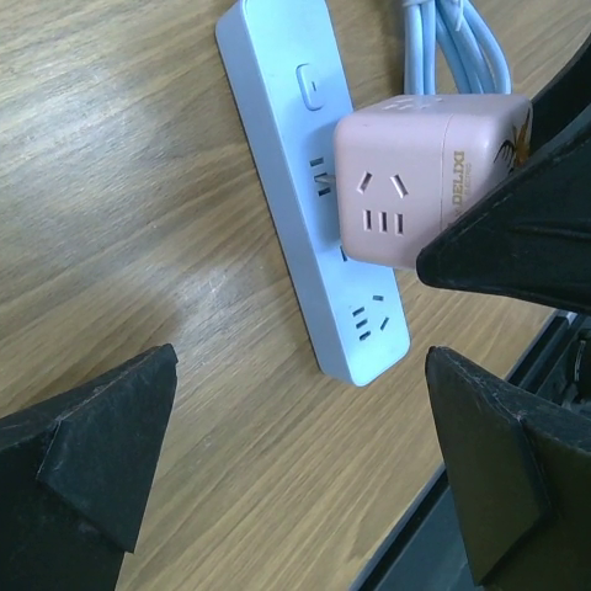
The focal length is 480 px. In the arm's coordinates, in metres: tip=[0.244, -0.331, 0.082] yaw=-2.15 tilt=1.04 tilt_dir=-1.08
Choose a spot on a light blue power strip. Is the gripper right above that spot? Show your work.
Light blue power strip: pixel (280, 49)
Spot straight below the gripper: (201, 337)
Offset right in the picture ≈ 0.019 m
Offset up in the picture ≈ 0.113 m
Picture right, in the arm's axes = (cos(yaw), sin(yaw)) = (cos(-2.15), sin(-2.15)) = (-0.547, -0.837)
Picture up, in the arm's axes = (-sin(yaw), cos(yaw)) = (0.837, -0.547)
Move = offset right * picture right + offset up * picture up = 0.019 * (-0.547, -0.837) + 0.113 * (0.837, -0.547) = (0.084, -0.078) m
New position = tip + move = (0.244, -0.331) + (0.084, -0.078) = (0.328, -0.409) m
Distance to move = sqrt(0.084^2 + (-0.078)^2) = 0.115 m
Lined up (within 0.02 m)? 0.115 >= 0.02, so no
